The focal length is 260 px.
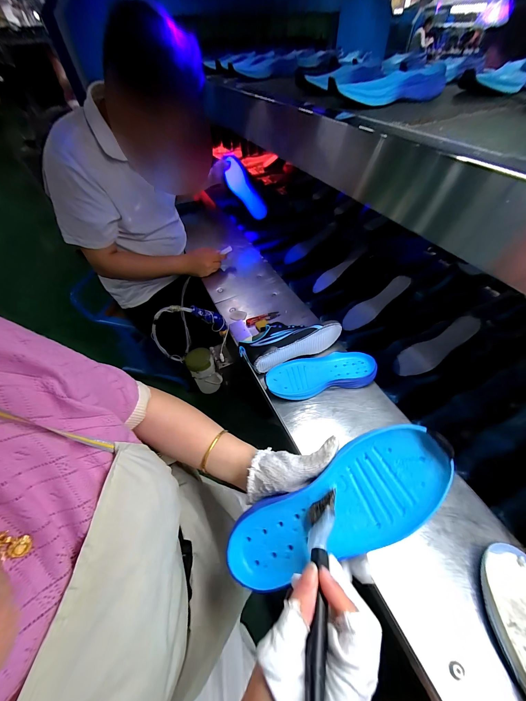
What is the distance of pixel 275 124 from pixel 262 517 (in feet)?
2.584

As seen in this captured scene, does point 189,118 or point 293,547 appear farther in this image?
point 189,118

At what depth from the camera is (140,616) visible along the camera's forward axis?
18.3cm

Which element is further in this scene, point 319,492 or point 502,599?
point 502,599

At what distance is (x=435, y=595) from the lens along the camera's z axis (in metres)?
0.368

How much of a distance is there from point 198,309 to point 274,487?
0.449 meters

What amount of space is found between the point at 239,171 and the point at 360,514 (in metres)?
1.073

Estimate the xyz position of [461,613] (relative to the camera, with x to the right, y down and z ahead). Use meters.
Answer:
(0.282, 0.372, 0.354)

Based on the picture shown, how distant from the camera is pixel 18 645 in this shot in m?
0.142

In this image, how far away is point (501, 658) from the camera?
32.5 centimetres

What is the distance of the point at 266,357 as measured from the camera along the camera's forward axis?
23.10 inches

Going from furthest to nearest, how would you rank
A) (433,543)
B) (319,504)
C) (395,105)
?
(395,105)
(433,543)
(319,504)

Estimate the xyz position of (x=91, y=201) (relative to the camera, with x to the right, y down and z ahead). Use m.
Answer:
(-0.451, -0.392, 0.706)

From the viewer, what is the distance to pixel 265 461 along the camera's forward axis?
31.4 centimetres

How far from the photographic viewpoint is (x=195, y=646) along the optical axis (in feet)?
0.950

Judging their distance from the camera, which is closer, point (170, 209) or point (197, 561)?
point (197, 561)

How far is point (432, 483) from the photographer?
0.247m

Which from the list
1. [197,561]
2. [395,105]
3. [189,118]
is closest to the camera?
[197,561]

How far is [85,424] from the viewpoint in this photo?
0.749 ft

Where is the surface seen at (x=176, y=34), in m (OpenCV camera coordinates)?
(-0.182, -0.673, 0.570)

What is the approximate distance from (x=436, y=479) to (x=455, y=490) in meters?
0.298

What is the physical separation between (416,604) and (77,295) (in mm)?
1387

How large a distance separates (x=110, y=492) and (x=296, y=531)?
193mm
